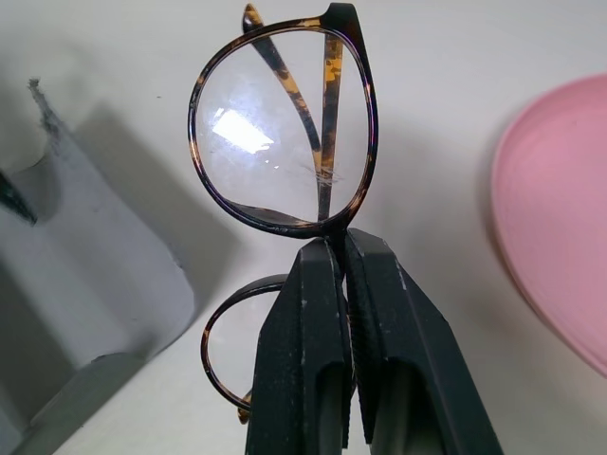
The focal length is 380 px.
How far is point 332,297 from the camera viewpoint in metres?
0.07

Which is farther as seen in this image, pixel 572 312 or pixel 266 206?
pixel 572 312

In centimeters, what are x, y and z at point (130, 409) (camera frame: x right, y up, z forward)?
(-7.6, -8.2, 16.6)

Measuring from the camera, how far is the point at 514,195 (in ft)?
0.65

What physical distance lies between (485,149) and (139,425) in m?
0.23

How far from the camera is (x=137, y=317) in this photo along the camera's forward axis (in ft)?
0.61

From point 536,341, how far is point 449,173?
9.9 cm

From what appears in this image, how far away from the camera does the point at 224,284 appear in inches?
7.46

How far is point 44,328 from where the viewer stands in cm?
18.8

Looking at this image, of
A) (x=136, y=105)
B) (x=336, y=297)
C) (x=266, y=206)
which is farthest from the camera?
(x=136, y=105)

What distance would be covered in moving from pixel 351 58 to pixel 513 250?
0.14m

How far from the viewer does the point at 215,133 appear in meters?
0.12

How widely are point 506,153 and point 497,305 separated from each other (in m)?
0.08

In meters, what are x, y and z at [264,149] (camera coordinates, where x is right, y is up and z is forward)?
(-0.011, 0.024, 0.115)

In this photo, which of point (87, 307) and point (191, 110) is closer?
point (191, 110)

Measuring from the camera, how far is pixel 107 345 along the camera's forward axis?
0.18 m

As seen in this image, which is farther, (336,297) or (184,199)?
(184,199)

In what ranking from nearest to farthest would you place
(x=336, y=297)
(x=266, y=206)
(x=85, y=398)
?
(x=336, y=297) < (x=266, y=206) < (x=85, y=398)

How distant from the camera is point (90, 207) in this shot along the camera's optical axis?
217mm

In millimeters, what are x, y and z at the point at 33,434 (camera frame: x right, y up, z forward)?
(-117, -91, 161)

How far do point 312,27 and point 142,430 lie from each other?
17.1 centimetres

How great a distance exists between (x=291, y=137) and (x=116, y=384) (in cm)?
14.2

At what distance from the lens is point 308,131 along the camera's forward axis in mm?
111
